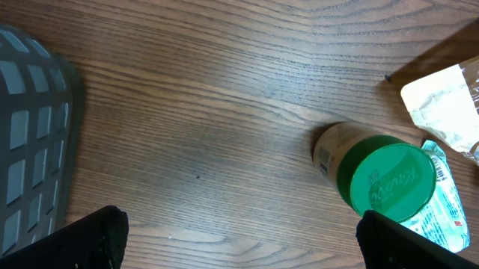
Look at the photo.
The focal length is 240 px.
(1) depth of the teal packet
[a] 17.5 centimeters [b] 24.8 centimeters [c] 12.4 centimeters
Solution: [b] 24.8 centimeters
(2) You're trying to reach the green-lid jar. Move left or right?
[a] right [b] left
Solution: [a] right
(3) How far above or below the gripper's pointing line is the teal packet in the wrist camera image?
[a] 11.9 centimeters down [b] 11.9 centimeters up
Solution: [a] 11.9 centimeters down
(4) Give the depth of the green-lid jar relative to the camera.
[a] 28.0 centimeters [b] 10.9 centimeters [c] 17.5 centimeters
Solution: [c] 17.5 centimeters
(5) Does the end effector need a leftward or rightward shift to align with the teal packet?
[a] right [b] left
Solution: [a] right
